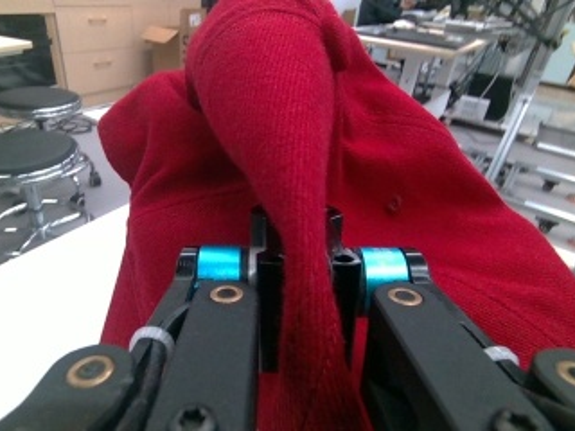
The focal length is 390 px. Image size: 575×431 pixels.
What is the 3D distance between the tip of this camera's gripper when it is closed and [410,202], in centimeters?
7.6

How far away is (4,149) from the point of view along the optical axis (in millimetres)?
1057

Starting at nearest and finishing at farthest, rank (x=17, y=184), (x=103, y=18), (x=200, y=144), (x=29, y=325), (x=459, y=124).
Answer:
(x=200, y=144) < (x=29, y=325) < (x=17, y=184) < (x=103, y=18) < (x=459, y=124)

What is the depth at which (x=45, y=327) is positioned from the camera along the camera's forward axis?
0.317 m

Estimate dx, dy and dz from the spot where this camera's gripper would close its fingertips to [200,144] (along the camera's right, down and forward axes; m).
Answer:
(-0.035, -0.034, 0.036)

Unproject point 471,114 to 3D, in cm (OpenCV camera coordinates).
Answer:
(145.3, -80.8, 321.4)

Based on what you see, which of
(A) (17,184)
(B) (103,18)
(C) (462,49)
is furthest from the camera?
(B) (103,18)

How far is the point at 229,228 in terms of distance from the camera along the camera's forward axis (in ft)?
0.443

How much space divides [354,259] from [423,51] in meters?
1.904

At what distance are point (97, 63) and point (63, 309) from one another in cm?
262.8

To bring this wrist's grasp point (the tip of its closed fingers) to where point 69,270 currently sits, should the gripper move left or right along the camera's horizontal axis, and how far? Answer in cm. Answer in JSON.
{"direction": "left", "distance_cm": 23.1}

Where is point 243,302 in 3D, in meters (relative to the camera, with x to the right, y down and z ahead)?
(-0.008, 0.016, 0.070)

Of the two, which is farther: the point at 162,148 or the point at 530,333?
the point at 162,148

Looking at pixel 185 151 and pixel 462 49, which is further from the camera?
pixel 462 49

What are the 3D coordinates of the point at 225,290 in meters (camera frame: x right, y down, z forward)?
(-0.012, 0.014, 0.074)

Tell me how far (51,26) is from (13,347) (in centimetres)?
248.0

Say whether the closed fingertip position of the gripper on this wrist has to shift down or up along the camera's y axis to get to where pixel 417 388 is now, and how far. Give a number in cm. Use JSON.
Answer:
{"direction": "down", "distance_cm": 1.9}

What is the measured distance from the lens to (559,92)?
10.224 ft

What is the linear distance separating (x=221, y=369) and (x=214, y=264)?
3.5 centimetres

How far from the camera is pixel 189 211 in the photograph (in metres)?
0.143

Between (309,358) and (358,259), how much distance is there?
0.083 ft

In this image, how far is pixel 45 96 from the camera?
1.399 m

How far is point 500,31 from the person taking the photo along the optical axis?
6.338 ft

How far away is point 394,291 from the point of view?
0.077 meters

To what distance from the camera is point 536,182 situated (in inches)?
91.39

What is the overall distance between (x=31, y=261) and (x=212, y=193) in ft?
1.195

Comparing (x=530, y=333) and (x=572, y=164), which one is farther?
(x=572, y=164)
